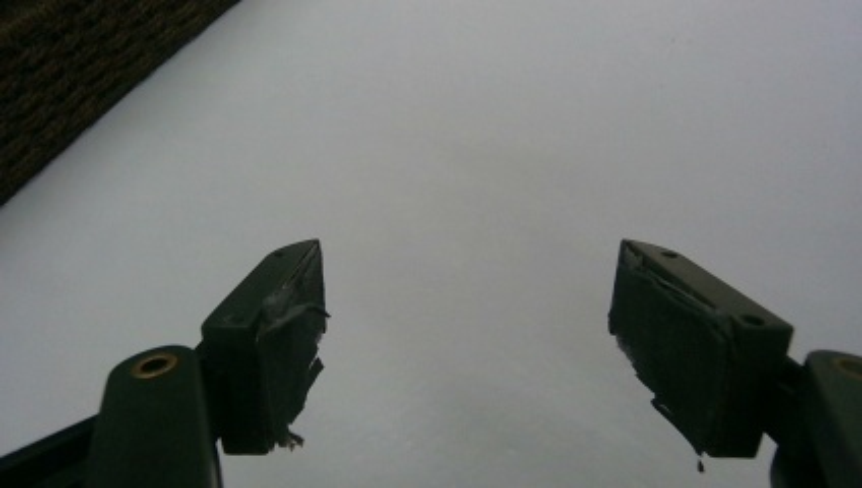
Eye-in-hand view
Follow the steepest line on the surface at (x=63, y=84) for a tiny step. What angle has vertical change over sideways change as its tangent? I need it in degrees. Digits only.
86

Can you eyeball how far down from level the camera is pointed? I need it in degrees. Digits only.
57

